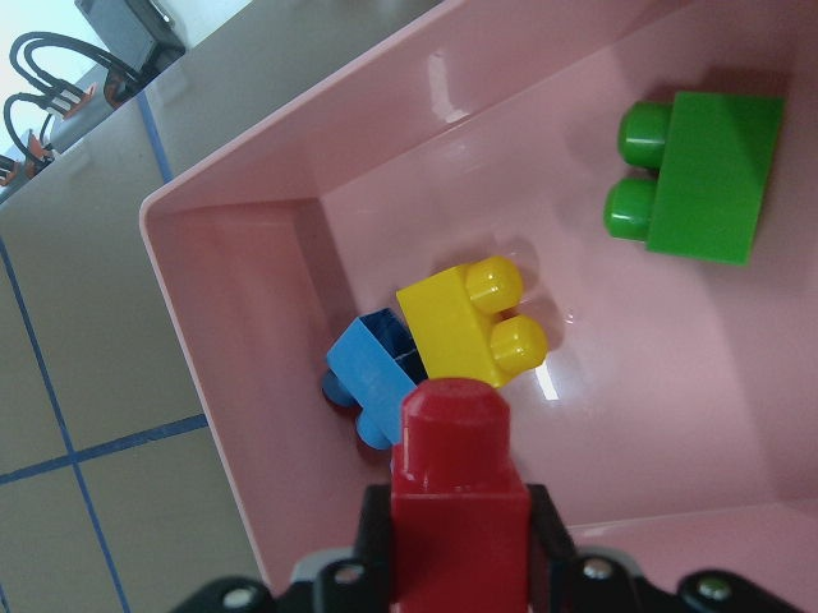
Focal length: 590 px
in-hand camera vertical offset from the gripper's centerline to the yellow block near (453,309) - Up by 4 cm.
gripper advance to level with the yellow block near (453,309) - 14 cm.
distance, fingertips to the red block near (462,503) - 3 cm.
